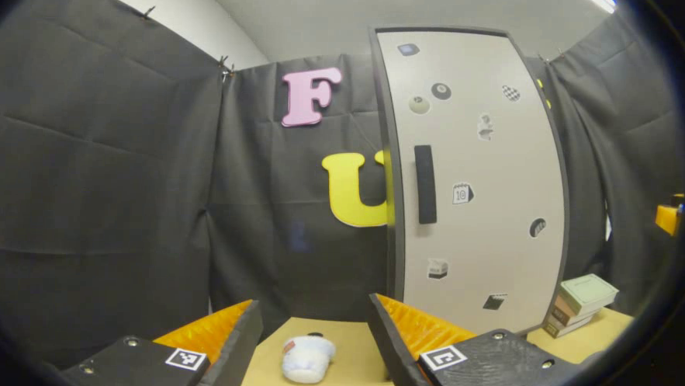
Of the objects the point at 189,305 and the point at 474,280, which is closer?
the point at 474,280

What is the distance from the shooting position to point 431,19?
2.12 metres

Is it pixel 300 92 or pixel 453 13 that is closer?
pixel 300 92

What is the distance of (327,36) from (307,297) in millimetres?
3197

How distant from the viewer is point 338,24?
2.35 meters

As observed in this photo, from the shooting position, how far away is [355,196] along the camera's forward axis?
0.98 m

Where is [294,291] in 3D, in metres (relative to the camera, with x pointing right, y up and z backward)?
(-0.196, -0.490, -0.987)

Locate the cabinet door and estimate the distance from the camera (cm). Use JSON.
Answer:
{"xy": [478, 180], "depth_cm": 40.9}

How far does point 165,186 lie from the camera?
82.3 cm

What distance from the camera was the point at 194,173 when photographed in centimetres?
98.9

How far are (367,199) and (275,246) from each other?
1.474ft

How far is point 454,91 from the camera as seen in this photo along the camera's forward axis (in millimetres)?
426

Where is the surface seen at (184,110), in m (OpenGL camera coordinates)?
(-0.746, 0.438, -0.943)

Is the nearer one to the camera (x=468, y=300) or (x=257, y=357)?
(x=468, y=300)

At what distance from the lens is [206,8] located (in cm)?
156.8

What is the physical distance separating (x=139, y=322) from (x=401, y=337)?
0.99m

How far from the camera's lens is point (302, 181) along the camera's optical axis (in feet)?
3.43

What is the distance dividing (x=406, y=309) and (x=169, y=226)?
1.00 metres
